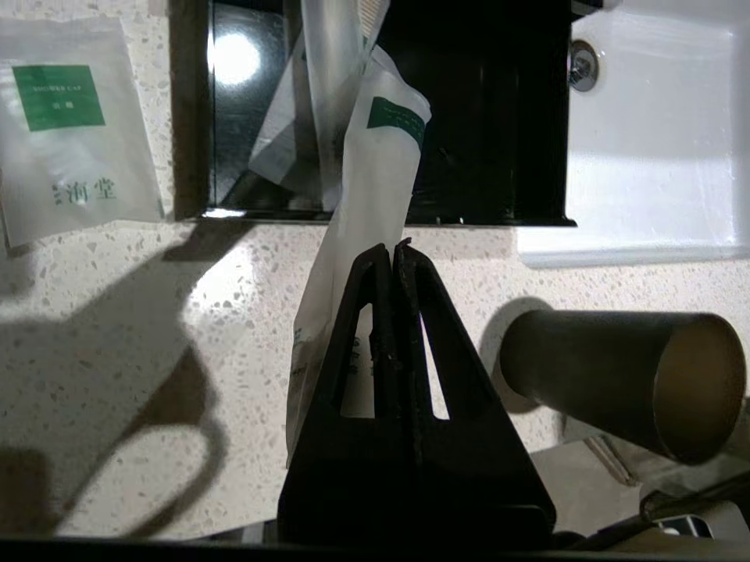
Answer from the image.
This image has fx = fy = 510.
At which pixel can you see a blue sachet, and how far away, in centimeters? The camera can't see the blue sachet from here.
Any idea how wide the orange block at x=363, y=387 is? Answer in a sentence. I'd need a view that shows the orange block, and this one doesn't.
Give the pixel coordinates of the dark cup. x=623, y=378
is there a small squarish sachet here yes
